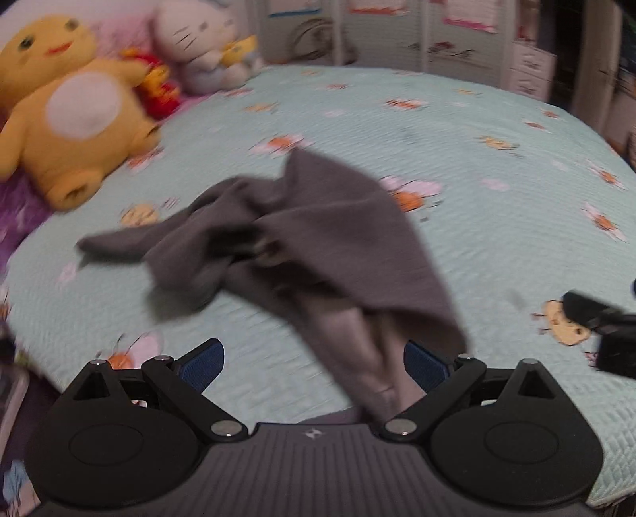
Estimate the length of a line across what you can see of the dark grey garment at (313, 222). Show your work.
Real size ≈ 20.2 cm
Opposite edges: (265, 308), (346, 165)
Size in the image = √((346 − 265)² + (308 − 165)²) = 164 px
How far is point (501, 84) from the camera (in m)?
1.667
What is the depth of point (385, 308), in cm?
25.6
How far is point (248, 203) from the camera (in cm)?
34.2
